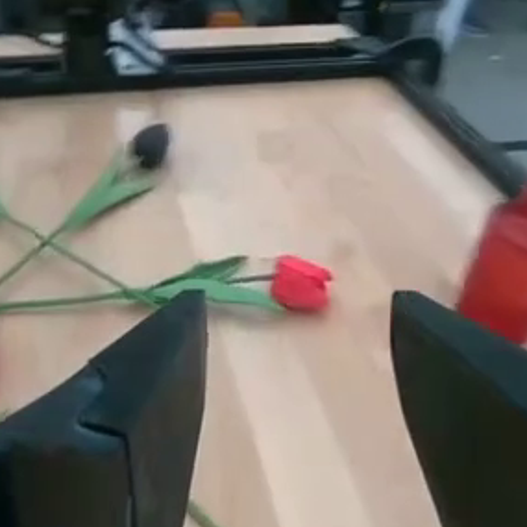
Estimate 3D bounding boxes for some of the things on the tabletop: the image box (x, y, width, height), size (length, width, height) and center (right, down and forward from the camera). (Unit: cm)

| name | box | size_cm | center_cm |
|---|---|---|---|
| red tulip | [270, 255, 63, 58] | [3.9, 2.7, 2.9] | [2.5, 1.8, 43.2] |

